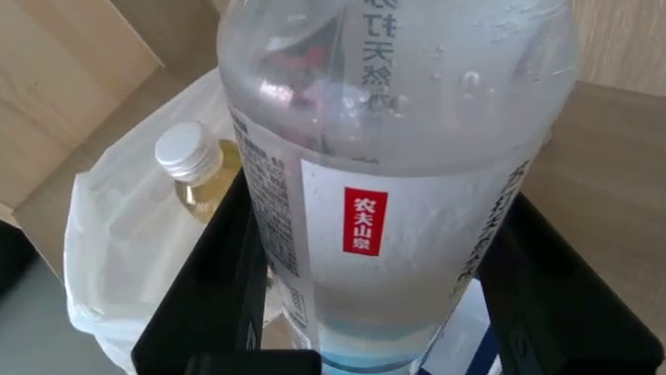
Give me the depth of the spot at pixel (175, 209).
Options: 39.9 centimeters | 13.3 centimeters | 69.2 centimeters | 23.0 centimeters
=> 39.9 centimeters
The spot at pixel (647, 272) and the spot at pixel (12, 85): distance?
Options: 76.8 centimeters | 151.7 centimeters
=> 76.8 centimeters
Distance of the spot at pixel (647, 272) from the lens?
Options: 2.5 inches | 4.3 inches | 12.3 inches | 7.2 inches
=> 12.3 inches
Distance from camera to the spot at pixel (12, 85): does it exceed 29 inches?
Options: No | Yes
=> No
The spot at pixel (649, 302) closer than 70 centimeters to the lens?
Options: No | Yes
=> Yes
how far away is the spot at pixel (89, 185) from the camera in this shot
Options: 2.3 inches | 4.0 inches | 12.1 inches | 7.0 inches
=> 12.1 inches
